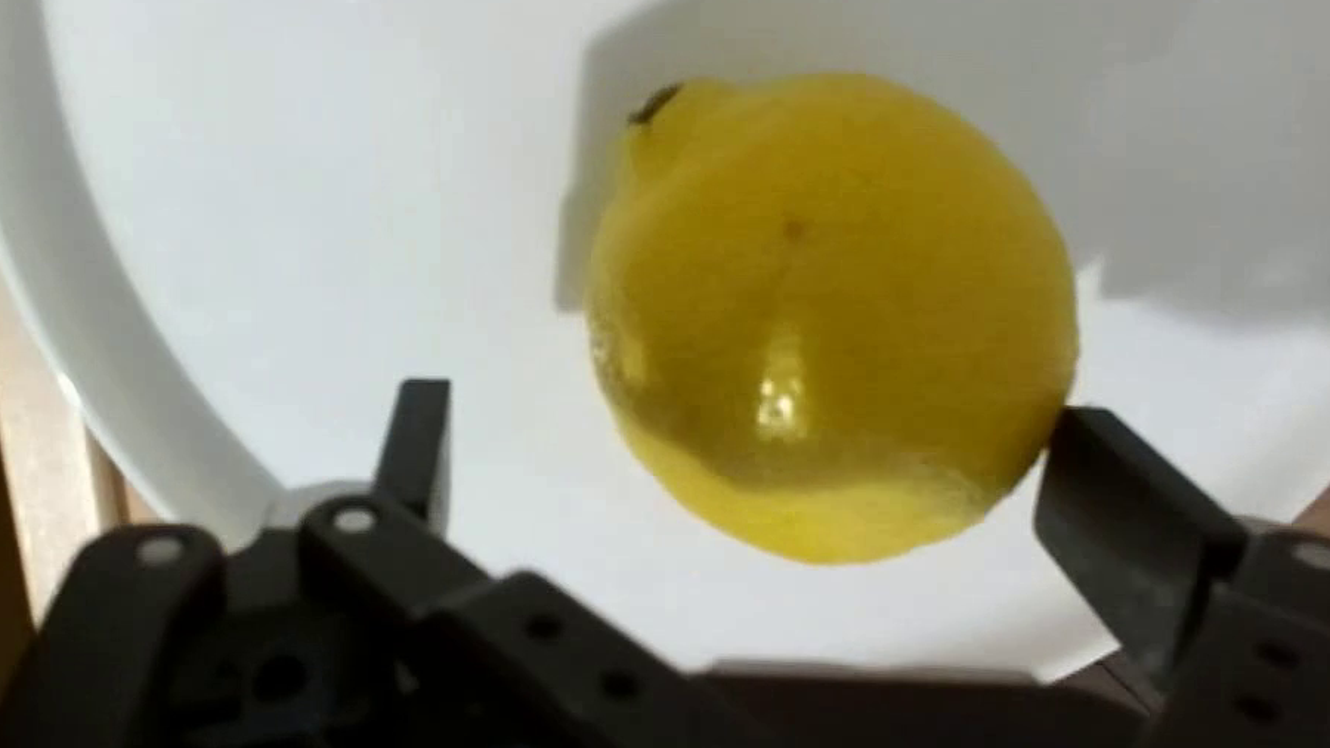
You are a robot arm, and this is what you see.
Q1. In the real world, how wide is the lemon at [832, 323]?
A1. about 6.6 cm

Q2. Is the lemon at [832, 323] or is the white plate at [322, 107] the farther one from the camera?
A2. the white plate

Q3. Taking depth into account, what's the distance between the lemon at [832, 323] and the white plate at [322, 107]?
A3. about 8.9 cm

